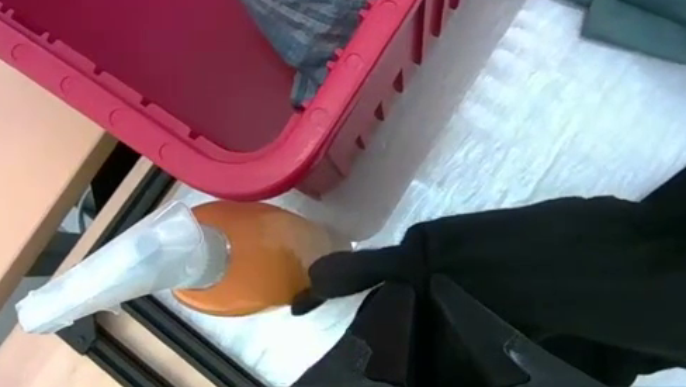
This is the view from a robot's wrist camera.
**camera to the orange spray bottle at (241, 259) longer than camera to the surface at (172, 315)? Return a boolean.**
False

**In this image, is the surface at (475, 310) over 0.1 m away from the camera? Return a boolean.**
False

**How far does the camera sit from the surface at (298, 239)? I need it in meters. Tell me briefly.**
0.305 m from the camera.

